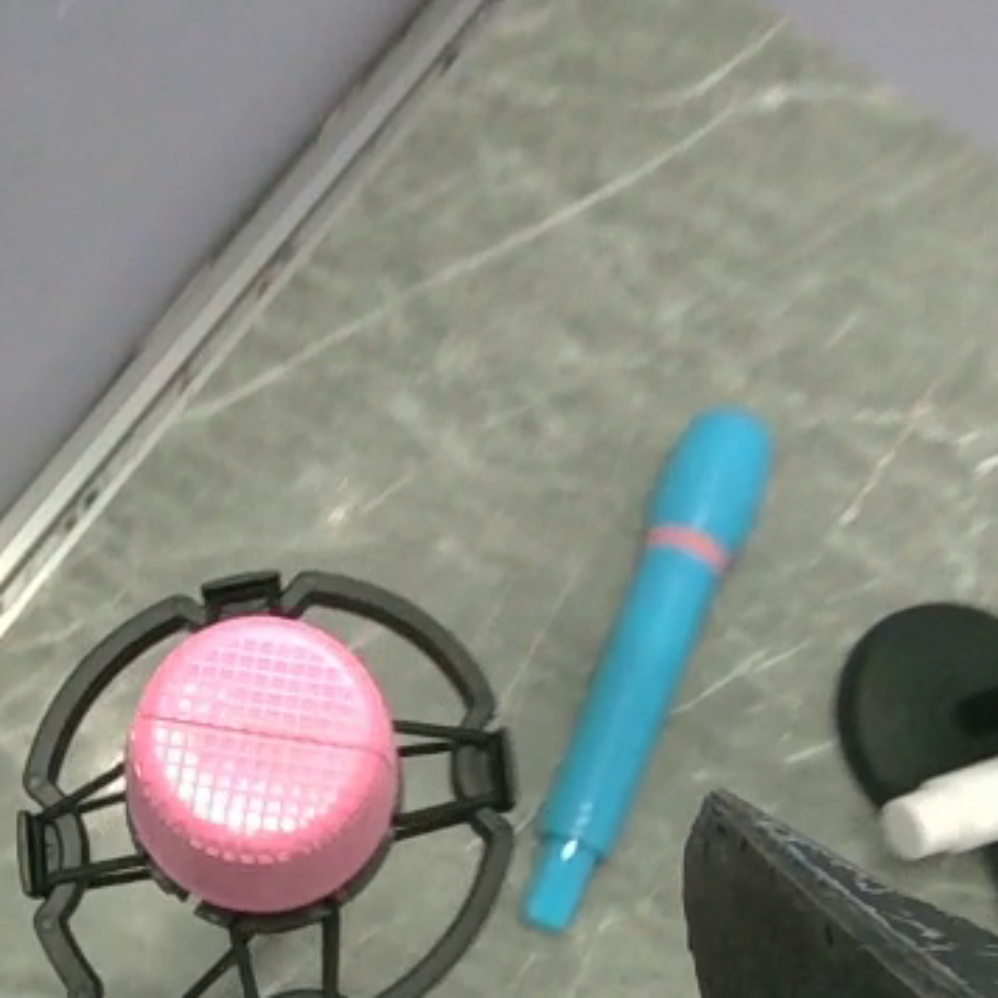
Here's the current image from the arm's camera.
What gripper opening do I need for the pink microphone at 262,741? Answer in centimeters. 3.9
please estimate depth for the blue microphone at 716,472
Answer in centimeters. 52.1
